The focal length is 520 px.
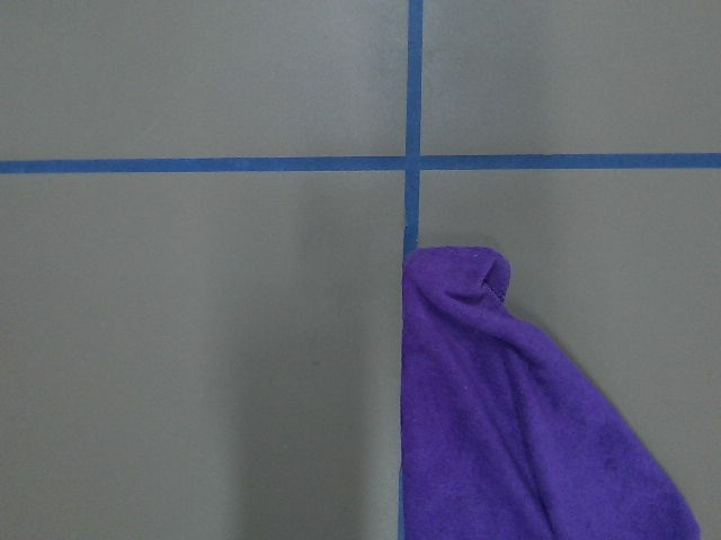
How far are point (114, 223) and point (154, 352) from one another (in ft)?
0.325

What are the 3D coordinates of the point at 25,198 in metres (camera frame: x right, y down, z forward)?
(-0.251, -0.052, 0.387)

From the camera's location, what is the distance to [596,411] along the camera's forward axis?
33.0 cm

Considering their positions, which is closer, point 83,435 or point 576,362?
point 576,362

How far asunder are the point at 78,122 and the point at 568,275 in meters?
0.369

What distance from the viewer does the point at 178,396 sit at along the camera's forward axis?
0.366 metres

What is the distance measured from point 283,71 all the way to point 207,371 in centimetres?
22.1

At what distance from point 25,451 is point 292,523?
7.89 inches

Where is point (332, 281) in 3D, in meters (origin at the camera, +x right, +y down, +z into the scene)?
(-0.020, 0.009, 0.361)

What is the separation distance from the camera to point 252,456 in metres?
0.358

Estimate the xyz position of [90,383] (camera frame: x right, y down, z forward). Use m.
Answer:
(-0.194, 0.082, 0.372)

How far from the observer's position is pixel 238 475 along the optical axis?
1.174ft

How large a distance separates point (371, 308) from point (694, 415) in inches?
8.68

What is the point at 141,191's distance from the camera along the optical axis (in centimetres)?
37.9

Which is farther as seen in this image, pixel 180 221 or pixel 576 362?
pixel 180 221

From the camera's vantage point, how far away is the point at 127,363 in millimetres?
371

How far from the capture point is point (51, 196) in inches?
15.16

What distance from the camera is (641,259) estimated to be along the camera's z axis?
1.125 ft

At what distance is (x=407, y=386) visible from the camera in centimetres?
34.3

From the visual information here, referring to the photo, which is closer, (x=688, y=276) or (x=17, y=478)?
(x=688, y=276)

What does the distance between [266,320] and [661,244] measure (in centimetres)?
27.0
